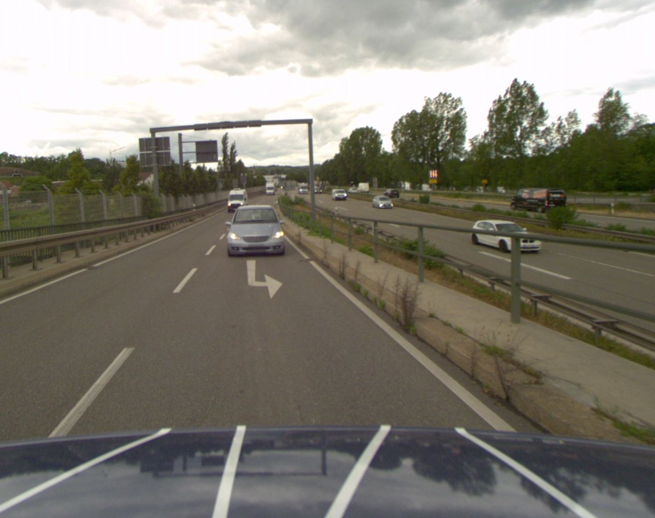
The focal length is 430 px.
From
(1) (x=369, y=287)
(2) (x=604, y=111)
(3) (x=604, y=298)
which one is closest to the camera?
(1) (x=369, y=287)

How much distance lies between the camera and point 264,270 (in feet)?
35.7

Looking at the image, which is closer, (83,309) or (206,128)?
(83,309)

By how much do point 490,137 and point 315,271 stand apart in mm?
83286

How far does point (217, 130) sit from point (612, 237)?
2399cm

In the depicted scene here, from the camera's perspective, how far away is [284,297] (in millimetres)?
7892

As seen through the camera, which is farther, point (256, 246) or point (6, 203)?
point (256, 246)

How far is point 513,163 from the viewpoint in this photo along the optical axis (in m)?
80.2

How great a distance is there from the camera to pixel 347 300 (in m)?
7.74

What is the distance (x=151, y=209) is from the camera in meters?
23.4

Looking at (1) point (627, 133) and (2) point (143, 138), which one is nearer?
(2) point (143, 138)

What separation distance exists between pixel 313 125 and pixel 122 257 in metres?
19.0

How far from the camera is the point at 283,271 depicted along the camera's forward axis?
10.7m

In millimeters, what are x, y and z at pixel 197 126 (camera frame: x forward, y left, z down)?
(27940, 9216, -9205)

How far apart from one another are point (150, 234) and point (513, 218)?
26.7 metres

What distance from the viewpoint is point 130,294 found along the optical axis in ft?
26.1

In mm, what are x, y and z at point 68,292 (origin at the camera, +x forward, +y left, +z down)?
(8102, 5428, 751)

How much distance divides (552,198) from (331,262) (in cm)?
4034

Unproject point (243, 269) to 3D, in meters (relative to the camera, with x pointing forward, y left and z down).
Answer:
(10.99, 2.28, 0.30)

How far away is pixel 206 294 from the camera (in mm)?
8054

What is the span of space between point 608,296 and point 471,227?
10981 millimetres

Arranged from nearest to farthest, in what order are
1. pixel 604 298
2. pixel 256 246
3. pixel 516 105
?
pixel 256 246 < pixel 604 298 < pixel 516 105

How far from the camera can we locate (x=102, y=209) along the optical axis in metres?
17.5
